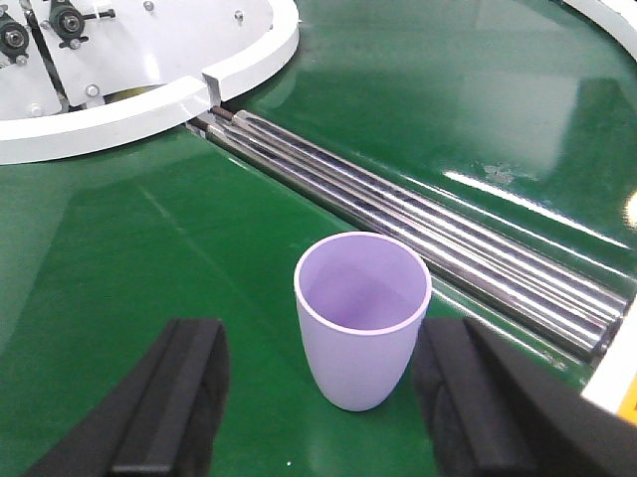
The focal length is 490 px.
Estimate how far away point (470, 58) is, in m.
0.73
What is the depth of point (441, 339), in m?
0.10
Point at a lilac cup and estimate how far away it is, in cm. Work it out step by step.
Location: (361, 282)
Edge pixels: (324, 396), (379, 235)
Size in the image = √((379 − 324)² + (396 − 235)²) = 170 px
Physical size ≈ 11.2 cm
Depth = focal length × physical size ÷ size in the image = 490 × 11.2 ÷ 170 = 32.3 cm
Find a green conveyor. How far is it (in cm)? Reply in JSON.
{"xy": [481, 103], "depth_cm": 62.5}
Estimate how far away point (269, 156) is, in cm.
55.3
